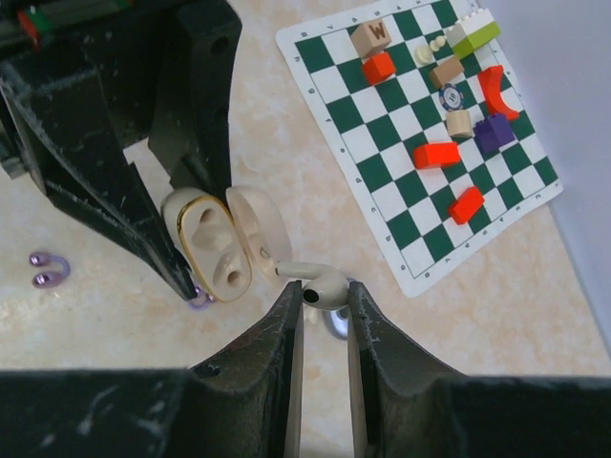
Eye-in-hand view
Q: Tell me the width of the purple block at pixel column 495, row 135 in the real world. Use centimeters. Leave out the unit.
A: 4.6
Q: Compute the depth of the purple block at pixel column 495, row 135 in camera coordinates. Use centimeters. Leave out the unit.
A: 53.1
